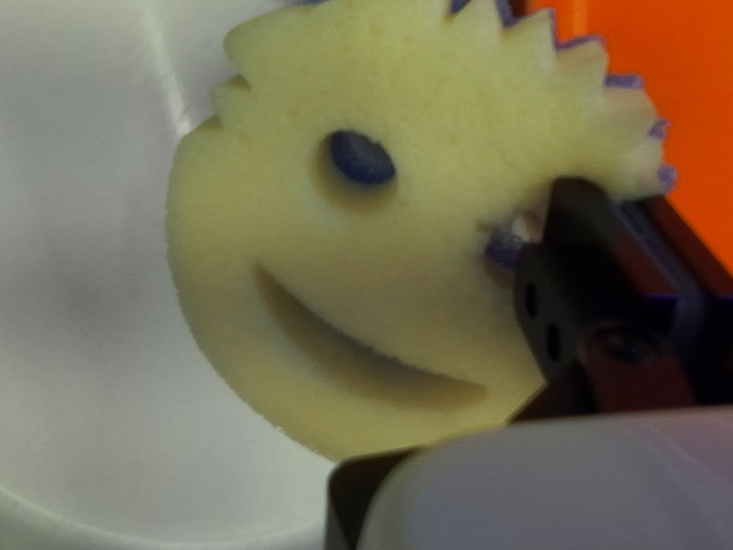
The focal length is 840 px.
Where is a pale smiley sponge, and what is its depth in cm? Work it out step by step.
Pixel: (293, 288)
Endpoints: (255, 410), (510, 14)
Size in pixels = sqrt((510 - 255)^2 + (410 - 14)^2) = 471 px
True size ≈ 9.5 cm
Distance = focal length * true size / size in pixels = 840 * 9.5 / 471 = 16.9 cm
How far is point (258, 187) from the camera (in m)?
0.164
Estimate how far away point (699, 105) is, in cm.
22.3
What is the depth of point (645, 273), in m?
0.122
